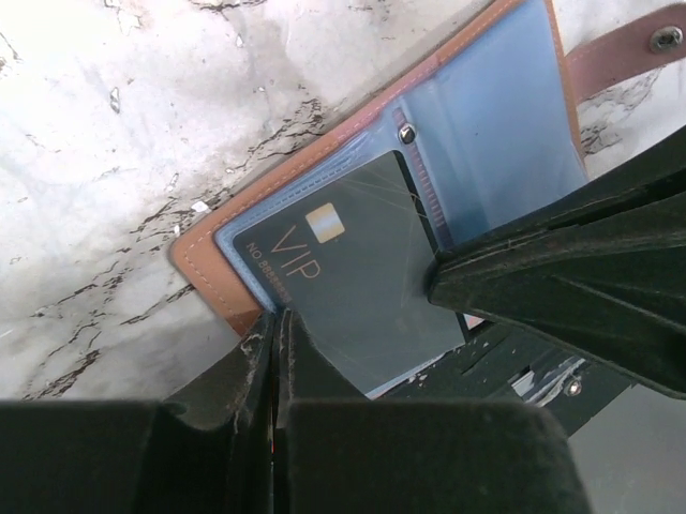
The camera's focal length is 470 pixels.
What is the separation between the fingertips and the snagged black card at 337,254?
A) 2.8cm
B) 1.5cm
A
